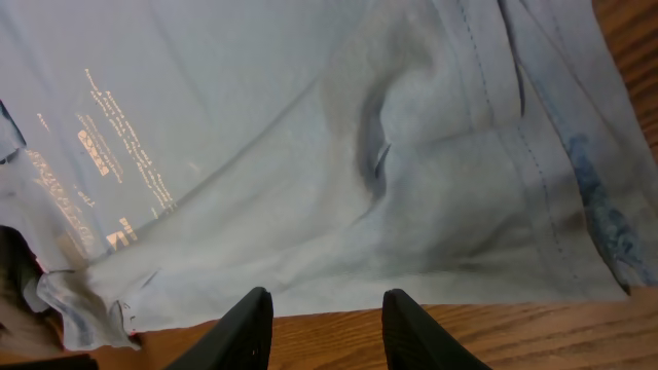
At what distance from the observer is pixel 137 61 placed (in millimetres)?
207

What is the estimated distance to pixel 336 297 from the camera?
194mm

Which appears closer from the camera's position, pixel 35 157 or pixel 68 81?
pixel 68 81

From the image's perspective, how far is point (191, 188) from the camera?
0.749 feet

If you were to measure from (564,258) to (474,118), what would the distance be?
0.201 feet

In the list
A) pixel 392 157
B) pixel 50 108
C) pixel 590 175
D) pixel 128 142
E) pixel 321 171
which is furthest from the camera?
pixel 50 108

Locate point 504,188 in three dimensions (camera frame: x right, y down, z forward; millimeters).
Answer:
(66, 2, 123)

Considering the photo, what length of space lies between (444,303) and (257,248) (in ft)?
0.384

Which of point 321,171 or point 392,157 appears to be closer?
point 392,157

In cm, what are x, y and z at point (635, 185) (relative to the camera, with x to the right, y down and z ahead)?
(9.6, 0.1, 10.3)

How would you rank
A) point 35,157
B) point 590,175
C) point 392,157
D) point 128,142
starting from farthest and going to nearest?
point 35,157, point 128,142, point 392,157, point 590,175

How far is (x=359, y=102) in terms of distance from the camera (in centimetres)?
14.1

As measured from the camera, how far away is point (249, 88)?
0.169m

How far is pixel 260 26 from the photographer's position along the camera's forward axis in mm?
152

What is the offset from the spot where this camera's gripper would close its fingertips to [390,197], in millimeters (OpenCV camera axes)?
(29, -28, 55)

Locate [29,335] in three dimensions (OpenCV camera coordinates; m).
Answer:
(-0.518, 0.265, 0.577)

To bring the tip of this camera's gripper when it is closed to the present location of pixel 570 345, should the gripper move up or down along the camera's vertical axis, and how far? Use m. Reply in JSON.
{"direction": "down", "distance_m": 0.030}

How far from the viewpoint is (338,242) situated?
0.578ft

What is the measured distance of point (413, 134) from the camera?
0.133 m

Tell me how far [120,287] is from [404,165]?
37.1 centimetres

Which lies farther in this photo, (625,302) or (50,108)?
(50,108)

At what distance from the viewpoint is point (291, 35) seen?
0.477ft

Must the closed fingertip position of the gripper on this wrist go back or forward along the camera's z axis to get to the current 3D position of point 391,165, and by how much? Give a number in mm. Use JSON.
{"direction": "forward", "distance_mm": 49}

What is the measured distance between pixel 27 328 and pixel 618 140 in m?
0.807

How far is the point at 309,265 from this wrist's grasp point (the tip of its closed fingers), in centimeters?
10.1

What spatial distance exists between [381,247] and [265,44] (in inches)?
4.36

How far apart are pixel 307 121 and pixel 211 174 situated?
0.087m
